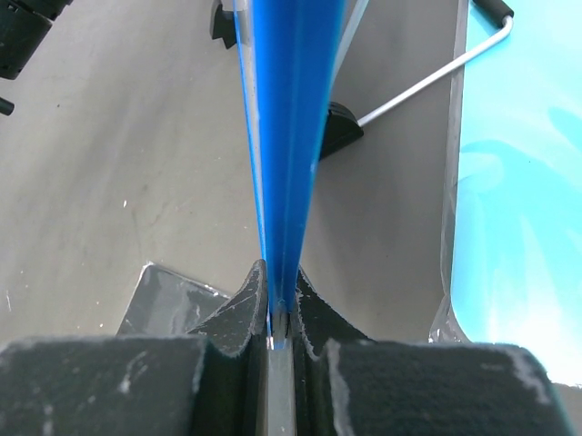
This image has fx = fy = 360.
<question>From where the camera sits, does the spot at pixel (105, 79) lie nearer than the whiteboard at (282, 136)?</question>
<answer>No.</answer>
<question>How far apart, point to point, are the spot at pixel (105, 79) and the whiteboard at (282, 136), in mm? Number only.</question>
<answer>421</answer>
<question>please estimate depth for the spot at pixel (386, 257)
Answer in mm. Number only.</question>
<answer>204</answer>
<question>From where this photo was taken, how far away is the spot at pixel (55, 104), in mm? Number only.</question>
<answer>431</answer>
